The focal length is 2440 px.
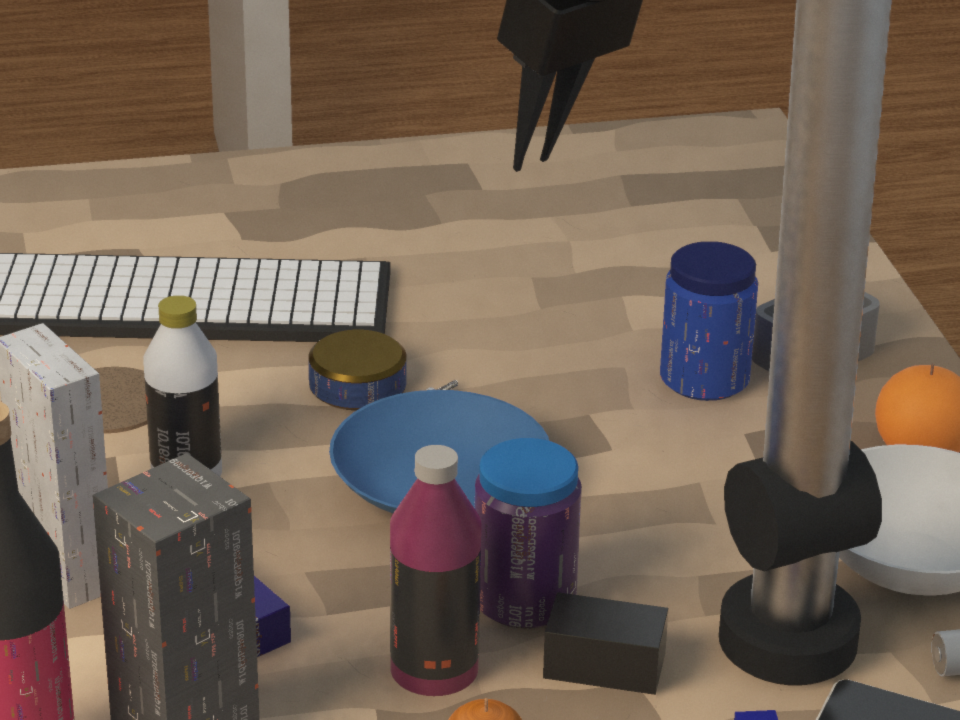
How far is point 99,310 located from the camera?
2.20 meters

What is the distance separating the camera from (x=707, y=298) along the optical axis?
6.768ft

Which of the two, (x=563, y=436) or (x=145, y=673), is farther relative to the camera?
(x=563, y=436)

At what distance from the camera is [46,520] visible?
6.018ft

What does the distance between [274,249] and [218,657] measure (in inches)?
29.60

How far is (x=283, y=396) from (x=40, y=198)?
445 mm

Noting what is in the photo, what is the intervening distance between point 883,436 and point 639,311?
308mm

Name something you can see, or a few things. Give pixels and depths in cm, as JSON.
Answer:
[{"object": "jar", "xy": [709, 320], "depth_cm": 207.0}]

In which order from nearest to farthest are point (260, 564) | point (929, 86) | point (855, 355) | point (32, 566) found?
1. point (32, 566)
2. point (855, 355)
3. point (260, 564)
4. point (929, 86)

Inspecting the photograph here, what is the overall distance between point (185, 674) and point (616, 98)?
10.327ft

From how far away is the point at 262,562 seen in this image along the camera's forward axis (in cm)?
190.8

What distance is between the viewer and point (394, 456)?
2028 millimetres

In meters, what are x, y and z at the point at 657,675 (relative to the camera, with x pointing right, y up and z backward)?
(0.129, -0.229, -1.772)

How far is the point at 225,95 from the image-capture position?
4.22 metres

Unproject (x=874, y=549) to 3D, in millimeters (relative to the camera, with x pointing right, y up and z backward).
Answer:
(312, -150, -1929)

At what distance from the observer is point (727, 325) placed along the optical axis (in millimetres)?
2074

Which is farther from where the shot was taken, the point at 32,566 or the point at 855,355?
the point at 855,355

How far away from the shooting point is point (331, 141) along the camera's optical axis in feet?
14.73
